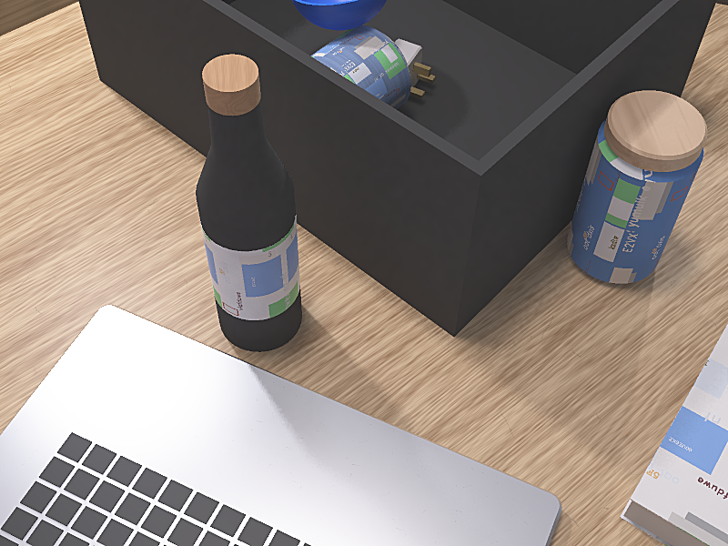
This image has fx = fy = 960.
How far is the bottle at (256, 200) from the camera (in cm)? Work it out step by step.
Real span: about 5.8 cm
Edge pixels: (198, 211), (294, 194)
Span in the image = sqrt((294 - 198)^2 + (211 - 194)^2) = 97 px
Depth = focal length * real span / span in the image = 960 * 5.8 / 97 = 57.4 cm
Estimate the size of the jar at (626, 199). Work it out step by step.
Real span: about 14.5 cm
Edge pixels: (593, 277), (672, 94)
Span in the image = sqrt((672 - 593)^2 + (277 - 94)^2) = 199 px
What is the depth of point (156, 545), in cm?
57.8
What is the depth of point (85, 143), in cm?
79.7
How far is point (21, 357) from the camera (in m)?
0.671
